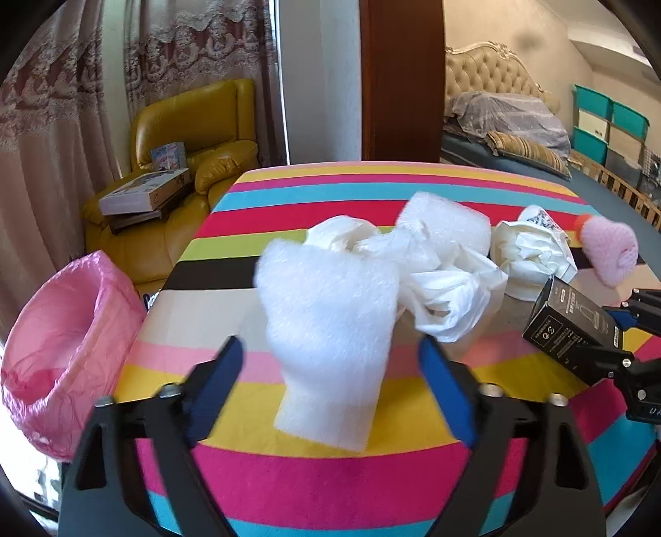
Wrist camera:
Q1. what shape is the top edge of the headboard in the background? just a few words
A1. curved, arching up to a peak

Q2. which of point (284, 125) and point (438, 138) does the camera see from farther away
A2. Point (284, 125)

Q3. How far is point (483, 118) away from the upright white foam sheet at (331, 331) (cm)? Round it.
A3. ~181 cm

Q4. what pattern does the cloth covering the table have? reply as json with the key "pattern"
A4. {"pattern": "striped"}

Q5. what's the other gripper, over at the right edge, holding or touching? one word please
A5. box

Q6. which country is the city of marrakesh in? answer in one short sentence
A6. marrakesh is in morocco.

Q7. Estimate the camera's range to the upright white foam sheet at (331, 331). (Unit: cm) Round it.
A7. ~9 cm

